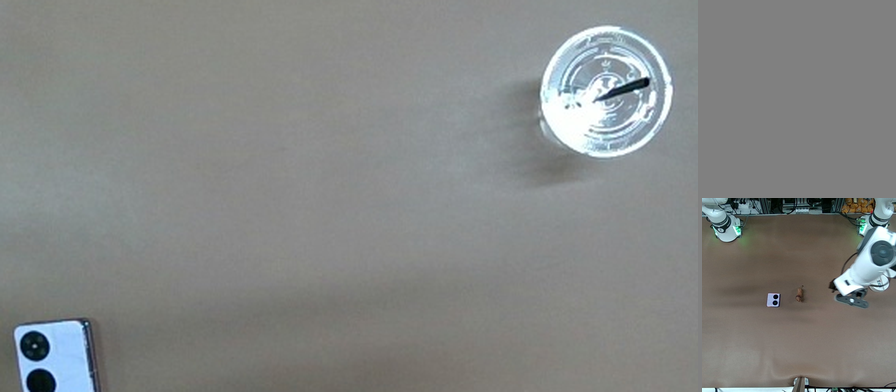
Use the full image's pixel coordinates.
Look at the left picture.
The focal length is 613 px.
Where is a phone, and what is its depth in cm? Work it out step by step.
Position in the image: (59, 361)
Endpoints: (19, 367), (94, 357)
Span in the image = √((94 - 19)² + (367 - 357)²) = 76 px
Actual span ≈ 8.0 cm
Depth = focal length × actual span / span in the image = 613 × 8.0 / 76 = 64.5 cm
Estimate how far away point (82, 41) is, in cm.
60.5
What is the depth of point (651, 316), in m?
0.61
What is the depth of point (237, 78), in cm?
60.3
